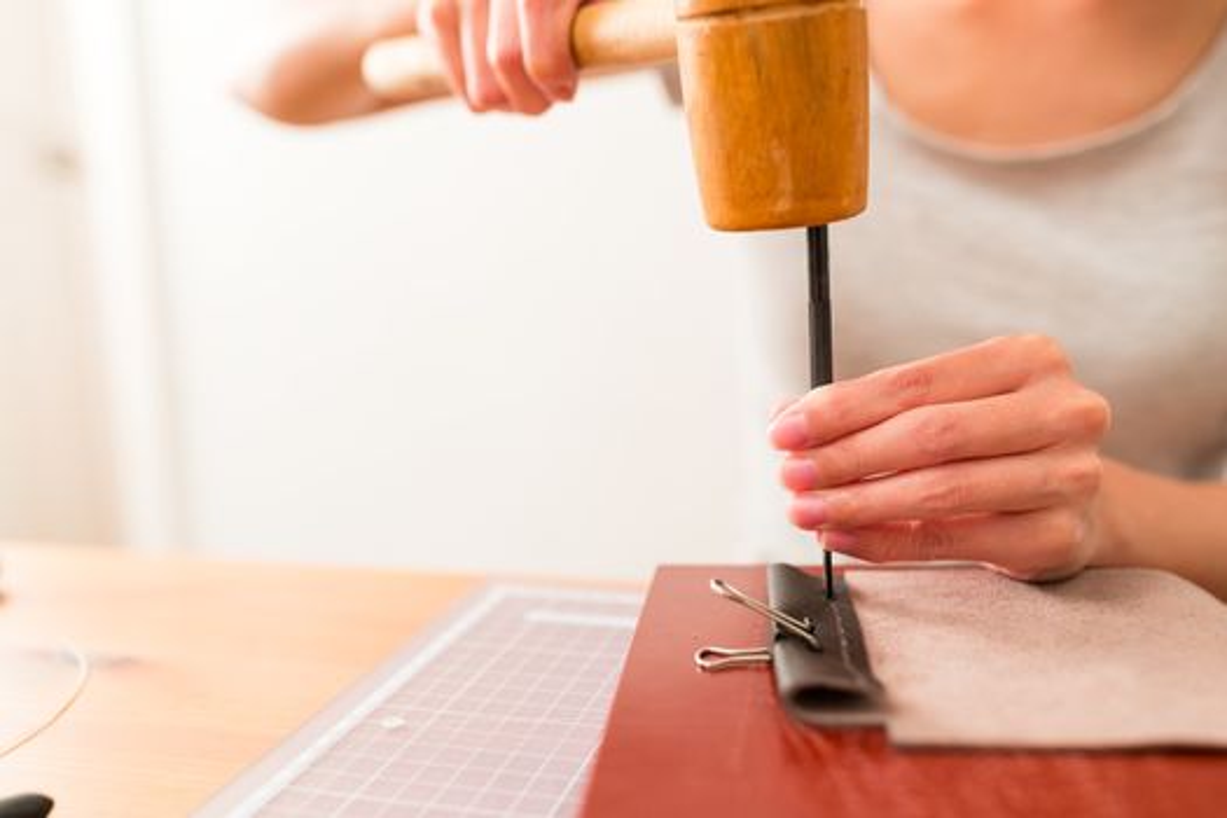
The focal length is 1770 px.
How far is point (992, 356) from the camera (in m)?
0.572
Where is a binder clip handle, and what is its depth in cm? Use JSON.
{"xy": [770, 613], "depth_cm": 56.0}
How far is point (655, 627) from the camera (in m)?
0.582
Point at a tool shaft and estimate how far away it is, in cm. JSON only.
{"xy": [821, 333], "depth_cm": 55.8}
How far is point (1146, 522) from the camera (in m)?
0.641
